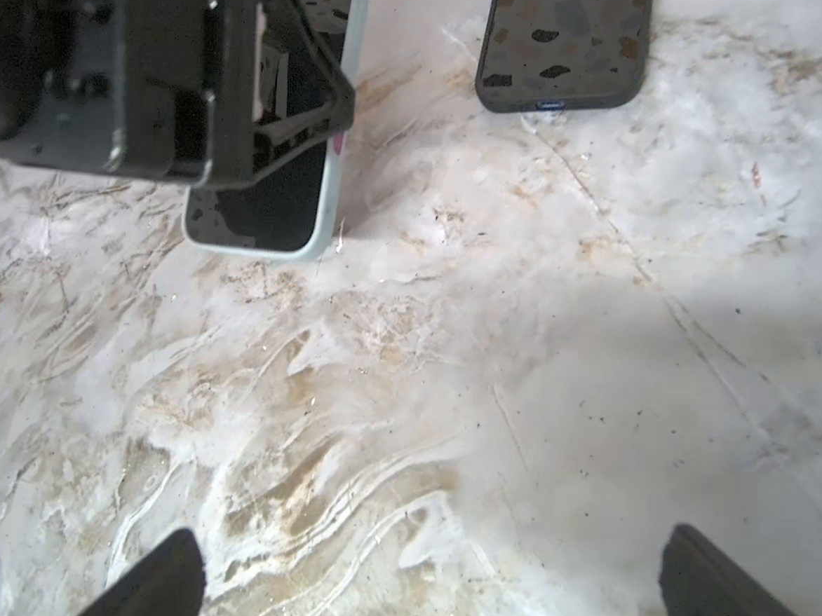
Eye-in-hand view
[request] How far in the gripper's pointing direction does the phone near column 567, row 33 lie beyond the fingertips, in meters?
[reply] approx. 0.173 m
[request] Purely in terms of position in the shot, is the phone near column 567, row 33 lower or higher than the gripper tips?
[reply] higher
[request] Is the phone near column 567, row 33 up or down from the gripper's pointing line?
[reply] up
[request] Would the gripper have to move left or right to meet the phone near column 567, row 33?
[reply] right
